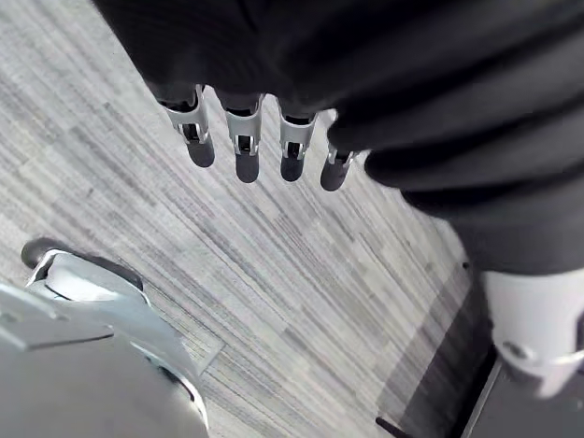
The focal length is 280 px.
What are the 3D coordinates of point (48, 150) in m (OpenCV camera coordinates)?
(-0.409, -0.114, 0.490)

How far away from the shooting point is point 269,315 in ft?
2.167

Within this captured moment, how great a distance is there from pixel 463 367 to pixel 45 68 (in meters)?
1.393

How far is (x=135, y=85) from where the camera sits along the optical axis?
0.556 meters

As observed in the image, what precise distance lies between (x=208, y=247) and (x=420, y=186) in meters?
0.566

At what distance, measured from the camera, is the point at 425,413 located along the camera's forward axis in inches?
34.74

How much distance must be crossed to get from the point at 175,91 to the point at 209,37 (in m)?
0.051

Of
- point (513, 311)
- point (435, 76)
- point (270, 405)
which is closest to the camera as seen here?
point (435, 76)

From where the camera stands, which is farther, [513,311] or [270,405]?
[270,405]

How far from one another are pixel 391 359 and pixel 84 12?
42.54 inches

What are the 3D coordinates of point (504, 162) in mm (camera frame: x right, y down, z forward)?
(47, -13, 62)

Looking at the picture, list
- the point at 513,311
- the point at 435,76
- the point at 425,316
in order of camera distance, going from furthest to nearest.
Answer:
the point at 425,316
the point at 513,311
the point at 435,76

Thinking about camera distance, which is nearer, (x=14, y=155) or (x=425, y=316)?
(x=14, y=155)

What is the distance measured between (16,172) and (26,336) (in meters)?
0.454

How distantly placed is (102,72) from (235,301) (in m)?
0.508

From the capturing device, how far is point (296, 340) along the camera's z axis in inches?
27.14

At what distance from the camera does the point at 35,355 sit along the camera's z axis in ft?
0.483

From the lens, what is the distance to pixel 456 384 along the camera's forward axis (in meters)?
0.961

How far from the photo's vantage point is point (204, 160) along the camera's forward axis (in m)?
0.177

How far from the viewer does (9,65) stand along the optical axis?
1.557 ft

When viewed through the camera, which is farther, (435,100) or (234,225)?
(234,225)

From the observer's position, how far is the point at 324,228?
2.450ft

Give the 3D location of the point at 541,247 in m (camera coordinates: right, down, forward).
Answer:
(0.065, 0.007, 0.071)
